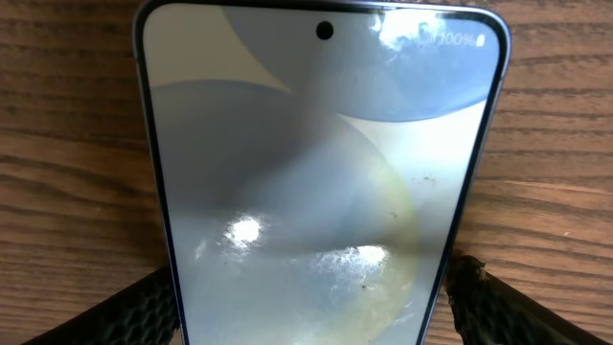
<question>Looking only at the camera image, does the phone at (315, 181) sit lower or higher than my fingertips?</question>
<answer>higher</answer>
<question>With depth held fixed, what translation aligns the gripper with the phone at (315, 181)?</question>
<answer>right: 0.3 cm; up: 3.8 cm</answer>
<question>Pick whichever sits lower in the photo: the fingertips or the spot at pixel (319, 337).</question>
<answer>the spot at pixel (319, 337)</answer>
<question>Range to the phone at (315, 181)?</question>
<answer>~7.4 cm</answer>
